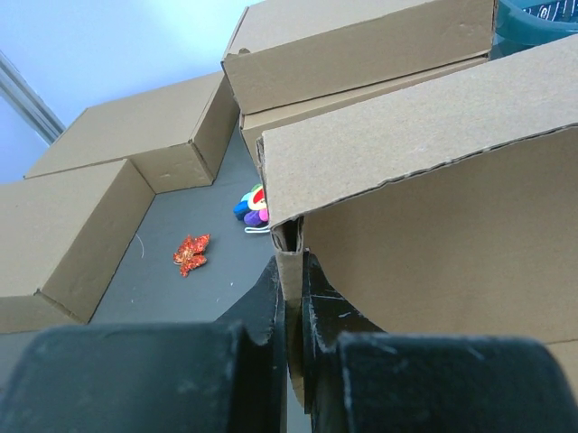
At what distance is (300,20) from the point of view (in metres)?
0.372

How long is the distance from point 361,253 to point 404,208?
0.097 ft

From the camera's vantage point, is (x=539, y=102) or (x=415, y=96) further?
(x=415, y=96)

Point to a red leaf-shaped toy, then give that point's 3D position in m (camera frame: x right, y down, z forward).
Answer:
(191, 253), at (-0.101, 0.036, 0.350)

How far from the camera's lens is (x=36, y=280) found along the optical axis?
303mm

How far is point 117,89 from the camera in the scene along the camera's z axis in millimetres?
585

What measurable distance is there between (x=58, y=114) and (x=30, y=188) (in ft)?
0.847

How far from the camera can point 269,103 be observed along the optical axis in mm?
383

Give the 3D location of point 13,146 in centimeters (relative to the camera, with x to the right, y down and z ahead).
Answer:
(-44.9, -11.3, 56.0)

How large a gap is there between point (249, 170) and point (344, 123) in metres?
0.326

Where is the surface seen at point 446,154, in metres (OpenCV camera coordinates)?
(0.037, -0.015, 0.085)

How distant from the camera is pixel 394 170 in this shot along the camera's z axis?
0.087 meters

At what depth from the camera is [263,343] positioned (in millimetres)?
42

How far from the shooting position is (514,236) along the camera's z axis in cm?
16.9

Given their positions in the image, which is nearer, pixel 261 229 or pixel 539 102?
pixel 539 102

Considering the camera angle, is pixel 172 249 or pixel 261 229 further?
pixel 172 249

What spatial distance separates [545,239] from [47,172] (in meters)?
0.529

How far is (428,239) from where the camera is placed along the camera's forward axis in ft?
0.549

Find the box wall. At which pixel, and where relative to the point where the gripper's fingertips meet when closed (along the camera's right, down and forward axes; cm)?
[433, 226], offset (6.4, -1.5, 1.4)
